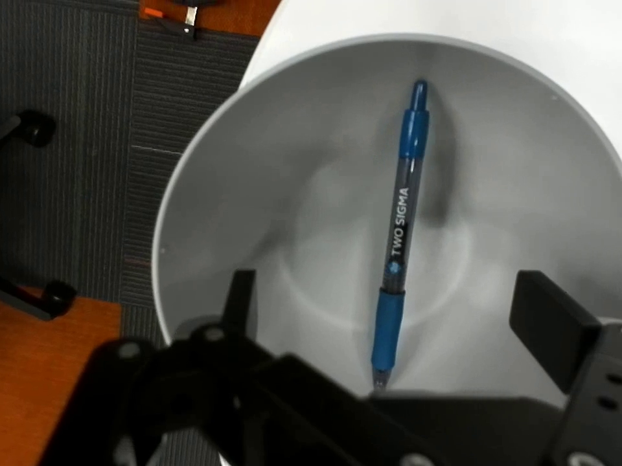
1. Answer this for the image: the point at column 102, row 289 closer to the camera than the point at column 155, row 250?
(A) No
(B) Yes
A
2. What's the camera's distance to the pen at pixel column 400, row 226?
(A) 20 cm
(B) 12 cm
A
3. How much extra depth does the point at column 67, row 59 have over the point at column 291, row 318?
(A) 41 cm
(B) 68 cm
B
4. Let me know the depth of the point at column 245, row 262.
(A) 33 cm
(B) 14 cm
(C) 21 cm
C
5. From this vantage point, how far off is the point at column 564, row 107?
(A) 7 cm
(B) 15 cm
B
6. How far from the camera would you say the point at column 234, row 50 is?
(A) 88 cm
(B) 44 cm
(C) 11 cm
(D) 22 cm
A
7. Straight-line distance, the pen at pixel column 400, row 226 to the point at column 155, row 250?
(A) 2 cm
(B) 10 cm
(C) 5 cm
B
